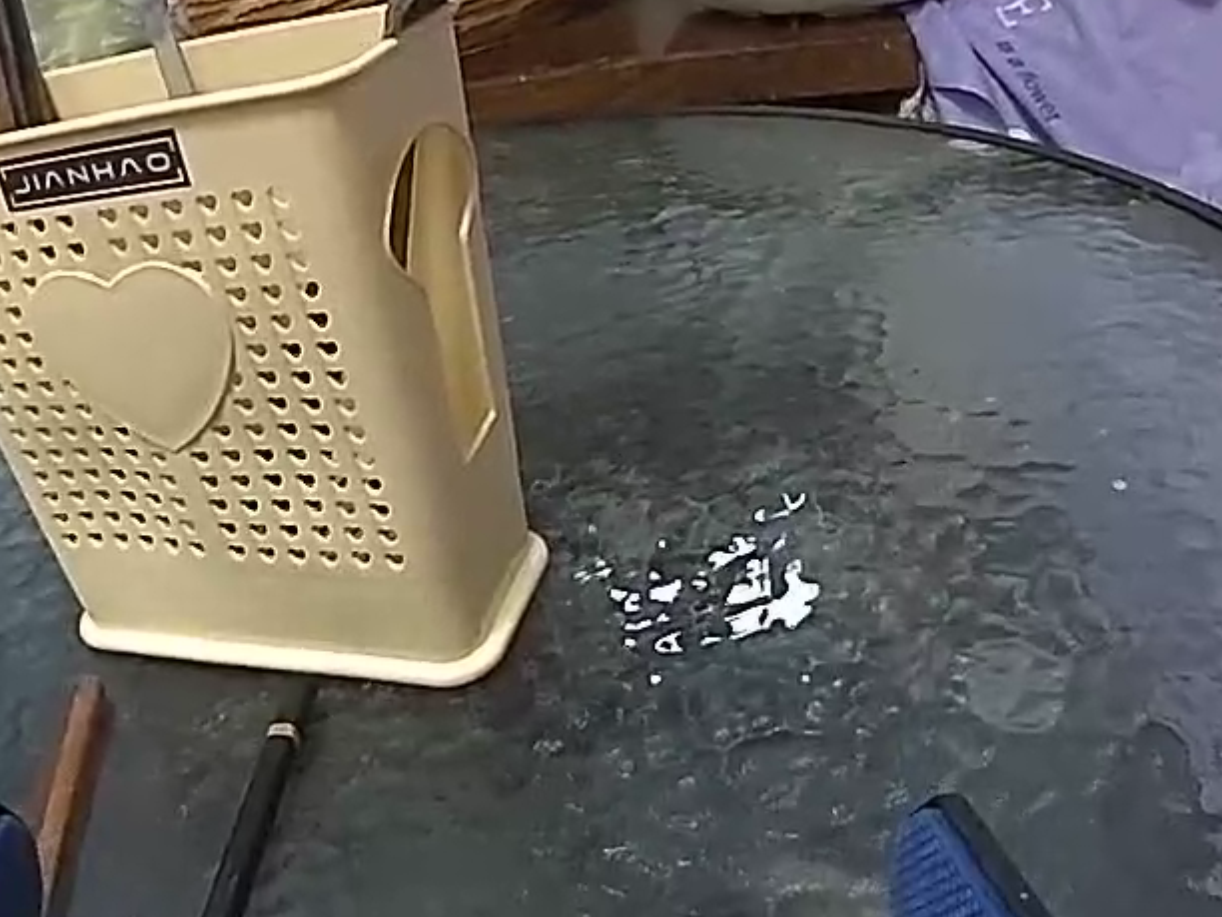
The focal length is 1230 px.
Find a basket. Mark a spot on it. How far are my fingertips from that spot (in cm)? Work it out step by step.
Where the fingertips would meet: pixel (469, 811), depth ≈ 12.9 cm
Basket: pixel (222, 314), depth ≈ 26.5 cm
Ahead = object depth - fingertip depth = 26.5 - 12.9 = 13.6 cm
Right of the fingertips ≈ -5.3 cm
Down from the fingertips ≈ -7.1 cm
Total distance = sqrt(ahead^2 + right^2 + down^2) = sqrt(13.6^2 + (-5.3)^2 + (-7.1)^2) = 16.2 cm
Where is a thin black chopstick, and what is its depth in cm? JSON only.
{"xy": [288, 720], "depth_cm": 31.0}
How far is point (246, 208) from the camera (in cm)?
24.6
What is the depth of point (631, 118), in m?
0.696
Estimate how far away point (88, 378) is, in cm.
28.9
